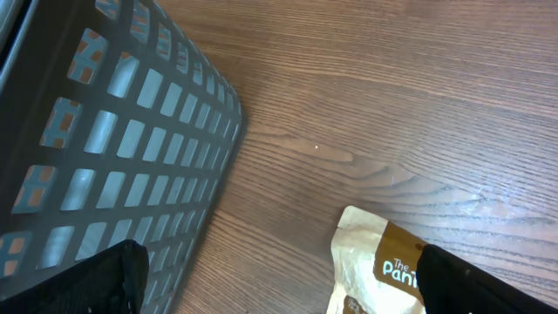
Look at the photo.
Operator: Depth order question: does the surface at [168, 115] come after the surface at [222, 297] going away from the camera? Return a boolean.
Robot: false
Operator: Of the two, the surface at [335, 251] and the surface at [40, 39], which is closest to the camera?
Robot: Closer: the surface at [40, 39]
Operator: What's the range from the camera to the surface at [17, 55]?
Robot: Close to 11.4 cm.
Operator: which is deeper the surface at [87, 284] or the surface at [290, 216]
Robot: Farther: the surface at [290, 216]
